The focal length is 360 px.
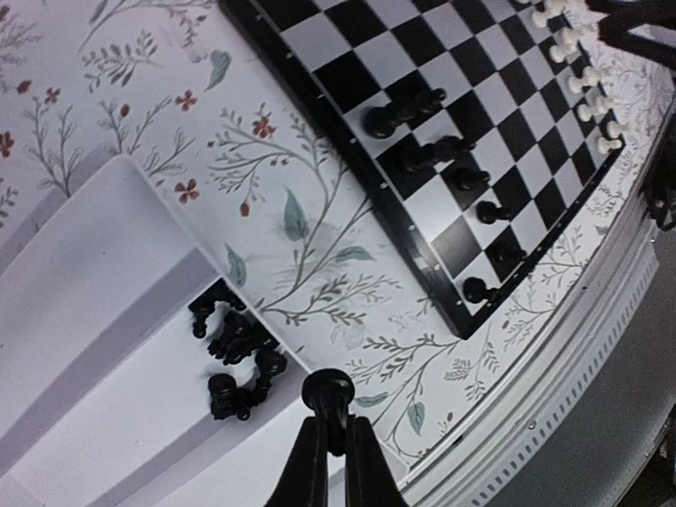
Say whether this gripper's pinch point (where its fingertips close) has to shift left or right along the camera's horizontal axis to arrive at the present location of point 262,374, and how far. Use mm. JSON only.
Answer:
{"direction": "left", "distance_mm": 44}

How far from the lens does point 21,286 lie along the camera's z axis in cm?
16.6

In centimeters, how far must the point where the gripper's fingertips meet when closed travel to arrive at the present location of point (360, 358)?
14.2

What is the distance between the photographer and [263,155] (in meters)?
0.205

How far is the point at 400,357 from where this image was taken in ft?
0.793

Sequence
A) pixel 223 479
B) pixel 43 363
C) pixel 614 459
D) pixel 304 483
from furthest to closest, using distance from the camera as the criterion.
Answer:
pixel 614 459 > pixel 223 479 > pixel 43 363 > pixel 304 483

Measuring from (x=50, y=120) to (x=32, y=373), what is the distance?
16.3 centimetres

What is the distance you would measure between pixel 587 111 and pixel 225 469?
0.408m

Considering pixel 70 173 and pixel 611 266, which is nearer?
pixel 70 173

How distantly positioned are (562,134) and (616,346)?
26.4 centimetres

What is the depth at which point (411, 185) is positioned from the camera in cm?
21.4

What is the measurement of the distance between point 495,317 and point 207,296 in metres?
0.213

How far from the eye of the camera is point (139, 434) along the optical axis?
0.193 metres

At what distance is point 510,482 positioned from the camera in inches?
11.56

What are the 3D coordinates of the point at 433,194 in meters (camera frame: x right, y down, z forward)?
(0.062, -0.034, 0.219)

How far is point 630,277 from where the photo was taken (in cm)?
31.9

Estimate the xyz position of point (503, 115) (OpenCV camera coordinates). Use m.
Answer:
(0.122, -0.096, 0.230)

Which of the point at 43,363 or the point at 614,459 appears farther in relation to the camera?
the point at 614,459

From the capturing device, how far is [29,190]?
0.165m

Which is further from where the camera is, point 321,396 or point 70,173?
point 70,173

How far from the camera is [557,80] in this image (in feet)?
0.804

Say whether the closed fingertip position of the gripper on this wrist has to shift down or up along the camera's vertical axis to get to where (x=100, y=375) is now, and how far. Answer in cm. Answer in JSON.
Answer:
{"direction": "down", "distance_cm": 2.7}

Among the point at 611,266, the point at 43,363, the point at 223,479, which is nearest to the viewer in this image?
the point at 43,363

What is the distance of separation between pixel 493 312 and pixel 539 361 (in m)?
0.101

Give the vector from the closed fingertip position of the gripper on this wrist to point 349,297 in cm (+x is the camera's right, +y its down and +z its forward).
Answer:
(0.8, -2.1, 13.4)

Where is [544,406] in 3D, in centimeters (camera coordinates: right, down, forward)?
(20.6, 15.5, 29.1)

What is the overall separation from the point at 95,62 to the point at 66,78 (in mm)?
22
